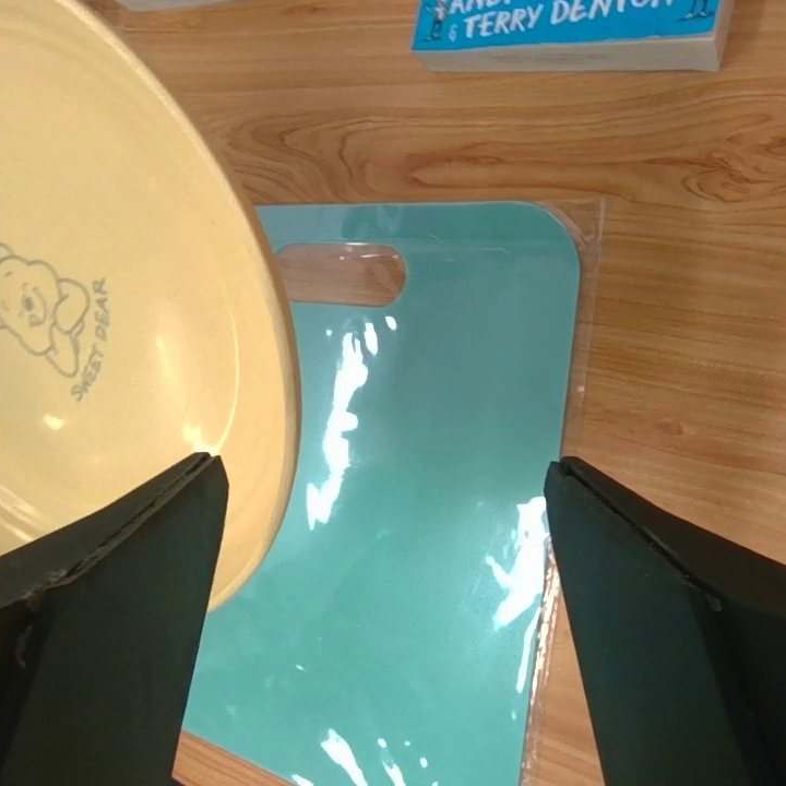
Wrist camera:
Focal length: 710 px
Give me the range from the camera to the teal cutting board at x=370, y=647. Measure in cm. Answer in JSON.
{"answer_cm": 34.7}
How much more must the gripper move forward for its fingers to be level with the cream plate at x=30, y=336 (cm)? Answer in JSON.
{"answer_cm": 6.6}
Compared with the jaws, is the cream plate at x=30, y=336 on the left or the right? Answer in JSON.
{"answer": "left"}
